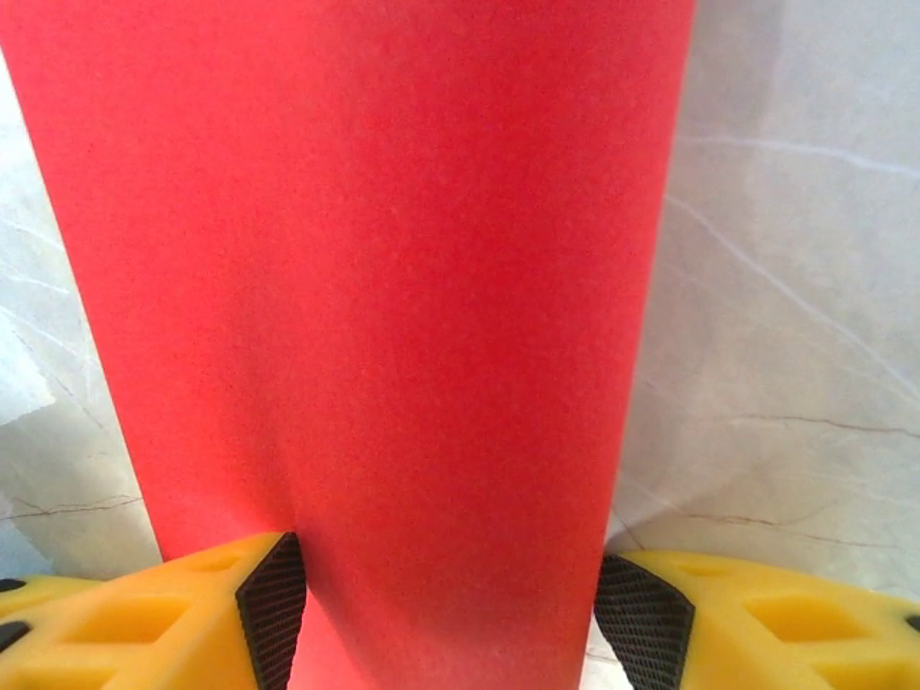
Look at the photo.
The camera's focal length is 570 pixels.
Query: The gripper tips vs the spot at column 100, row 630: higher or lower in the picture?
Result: higher
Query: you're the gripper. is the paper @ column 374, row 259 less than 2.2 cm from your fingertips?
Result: nope
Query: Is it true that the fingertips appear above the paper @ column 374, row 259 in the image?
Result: nope
